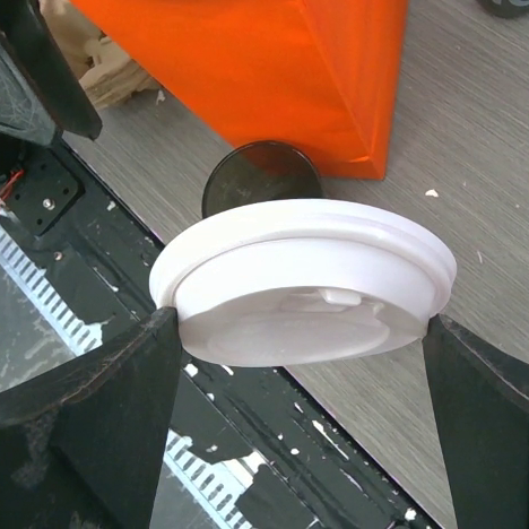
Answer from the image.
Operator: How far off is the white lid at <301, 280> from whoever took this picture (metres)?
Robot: I'd say 0.118 m.
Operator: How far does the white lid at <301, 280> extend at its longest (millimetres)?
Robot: Estimated 84 mm.
